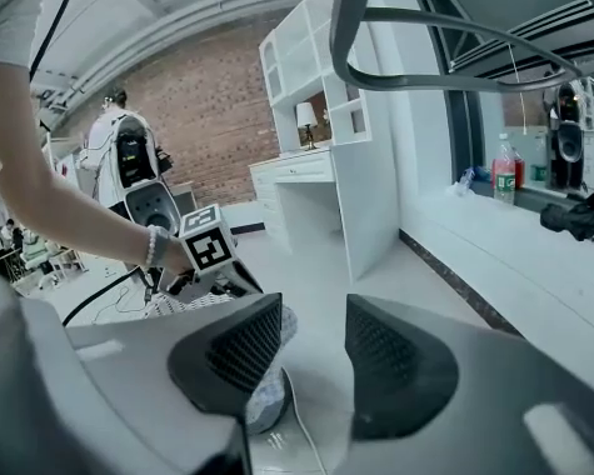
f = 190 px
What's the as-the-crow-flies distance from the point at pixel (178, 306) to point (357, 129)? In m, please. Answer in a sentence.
The 3D distance between the point at pixel (178, 306) and point (357, 129) comes to 1.411 metres.
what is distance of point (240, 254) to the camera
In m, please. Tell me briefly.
The distance from the camera to point (240, 254) is 1.719 metres.
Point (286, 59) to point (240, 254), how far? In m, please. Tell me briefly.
The distance separating point (286, 59) and point (240, 254) is roughly 1.717 metres.
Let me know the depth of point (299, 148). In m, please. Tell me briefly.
By my estimate, point (299, 148) is 1.725 metres from the camera.
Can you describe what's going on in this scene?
Two dark, textured gripper jaws fill the foreground, while a person's arm on the left holds a device with a black-and-white marker cube on it. Behind them is a bright room with a white desk and shelving unit, a small lamp and a brick wall. On the right, bottles stand on a ledge by a dark-framed window, and someone wearing a bulky pack is in the background on the left.
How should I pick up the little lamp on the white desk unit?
Hold it by its base or stem and lift it gently, without squeezing the shade.
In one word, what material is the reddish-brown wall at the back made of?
Brick
